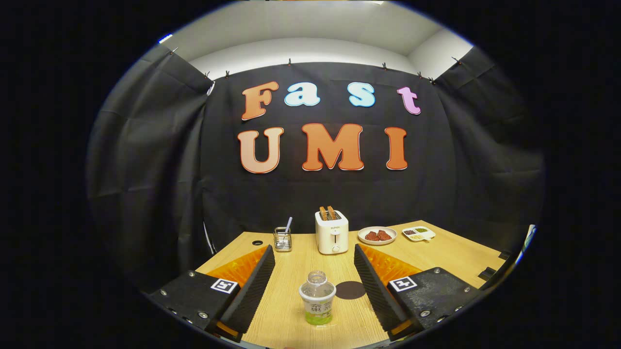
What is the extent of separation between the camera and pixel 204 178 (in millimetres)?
806

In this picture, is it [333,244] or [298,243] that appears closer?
[333,244]

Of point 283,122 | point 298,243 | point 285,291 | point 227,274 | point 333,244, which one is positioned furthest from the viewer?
point 283,122

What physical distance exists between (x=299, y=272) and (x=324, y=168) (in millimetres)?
602

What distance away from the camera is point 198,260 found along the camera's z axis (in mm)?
645

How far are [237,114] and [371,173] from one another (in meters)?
0.924

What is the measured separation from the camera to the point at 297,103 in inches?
33.93

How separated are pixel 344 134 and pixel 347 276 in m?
0.798

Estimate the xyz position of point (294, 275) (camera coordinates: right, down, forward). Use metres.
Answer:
(-0.065, 0.335, 0.409)

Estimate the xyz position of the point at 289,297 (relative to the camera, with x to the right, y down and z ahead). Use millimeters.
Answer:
(-67, 347, 300)

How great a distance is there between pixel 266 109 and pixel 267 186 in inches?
21.41

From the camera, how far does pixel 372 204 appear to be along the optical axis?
870 mm

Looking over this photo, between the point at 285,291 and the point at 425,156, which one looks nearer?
the point at 285,291

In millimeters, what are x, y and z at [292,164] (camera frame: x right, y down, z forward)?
(-121, -102, 851)

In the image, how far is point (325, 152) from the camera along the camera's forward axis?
856 mm

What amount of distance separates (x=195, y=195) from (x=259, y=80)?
964 mm

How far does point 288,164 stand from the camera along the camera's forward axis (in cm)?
85.1

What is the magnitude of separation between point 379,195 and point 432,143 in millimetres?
632

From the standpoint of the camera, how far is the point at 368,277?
0.093m

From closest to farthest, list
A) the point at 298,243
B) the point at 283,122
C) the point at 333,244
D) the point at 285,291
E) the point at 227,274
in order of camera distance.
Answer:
the point at 227,274 < the point at 285,291 < the point at 333,244 < the point at 298,243 < the point at 283,122

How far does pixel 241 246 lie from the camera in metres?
0.598

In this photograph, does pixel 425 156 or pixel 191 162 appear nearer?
pixel 191 162

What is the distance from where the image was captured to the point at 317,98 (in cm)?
86.8
